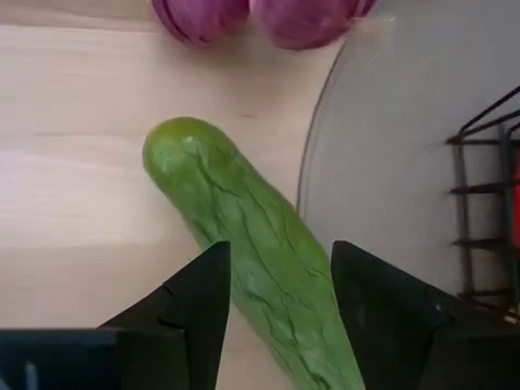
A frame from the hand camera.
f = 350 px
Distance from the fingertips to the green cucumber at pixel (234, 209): 27 mm.
